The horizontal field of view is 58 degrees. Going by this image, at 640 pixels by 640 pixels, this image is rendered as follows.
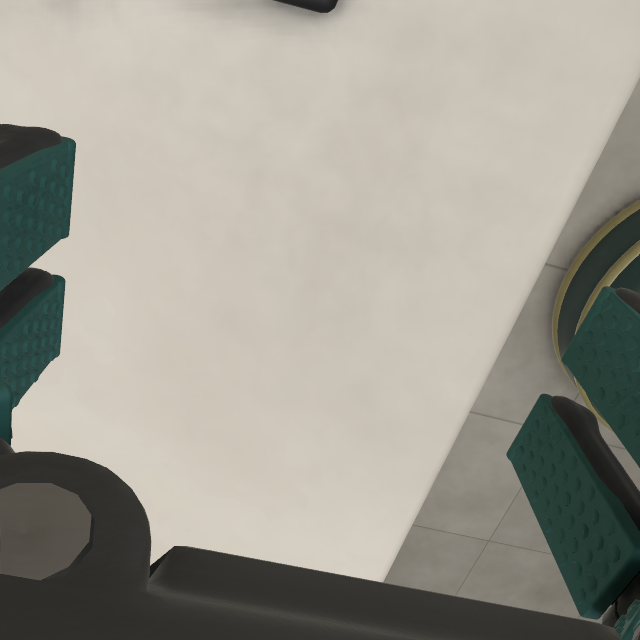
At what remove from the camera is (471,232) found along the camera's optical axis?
0.388 m

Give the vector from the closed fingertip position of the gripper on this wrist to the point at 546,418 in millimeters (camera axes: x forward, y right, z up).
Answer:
(5, 52, -23)

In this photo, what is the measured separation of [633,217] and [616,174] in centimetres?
9.1

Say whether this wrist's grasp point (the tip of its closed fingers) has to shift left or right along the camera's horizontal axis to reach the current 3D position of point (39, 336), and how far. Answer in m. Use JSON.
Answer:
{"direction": "left", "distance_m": 0.058}

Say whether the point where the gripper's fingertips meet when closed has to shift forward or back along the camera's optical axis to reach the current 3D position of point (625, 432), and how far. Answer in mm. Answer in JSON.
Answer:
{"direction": "back", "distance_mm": 21}

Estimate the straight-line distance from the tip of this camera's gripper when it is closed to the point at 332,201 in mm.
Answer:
261

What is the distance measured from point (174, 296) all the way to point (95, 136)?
117 mm

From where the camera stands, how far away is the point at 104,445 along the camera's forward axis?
1.572 feet

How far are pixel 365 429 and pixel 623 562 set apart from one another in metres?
0.371

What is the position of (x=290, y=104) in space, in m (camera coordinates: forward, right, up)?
(0.350, -0.018, 0.131)

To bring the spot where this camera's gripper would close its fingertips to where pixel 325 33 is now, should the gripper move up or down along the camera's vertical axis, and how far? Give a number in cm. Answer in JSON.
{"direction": "up", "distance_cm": 16.5}

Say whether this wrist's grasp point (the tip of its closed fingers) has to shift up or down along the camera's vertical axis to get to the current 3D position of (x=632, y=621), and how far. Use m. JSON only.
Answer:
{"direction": "down", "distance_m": 0.045}

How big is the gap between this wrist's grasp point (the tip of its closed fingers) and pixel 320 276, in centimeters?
27.7

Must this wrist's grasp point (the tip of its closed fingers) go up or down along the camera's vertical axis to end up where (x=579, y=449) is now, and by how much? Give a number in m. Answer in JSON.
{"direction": "down", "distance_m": 0.028}

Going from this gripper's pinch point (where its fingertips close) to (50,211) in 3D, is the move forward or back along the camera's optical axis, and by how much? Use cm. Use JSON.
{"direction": "back", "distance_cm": 2.3}

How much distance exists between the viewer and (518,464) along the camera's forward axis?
141mm

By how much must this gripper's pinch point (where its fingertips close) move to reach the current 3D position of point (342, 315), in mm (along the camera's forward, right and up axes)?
(290, 16, 3)

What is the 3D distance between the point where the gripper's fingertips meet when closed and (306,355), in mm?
308

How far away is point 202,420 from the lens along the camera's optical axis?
18.35 inches

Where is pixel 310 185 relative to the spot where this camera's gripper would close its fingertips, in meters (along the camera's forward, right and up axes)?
(0.244, -0.007, 0.087)
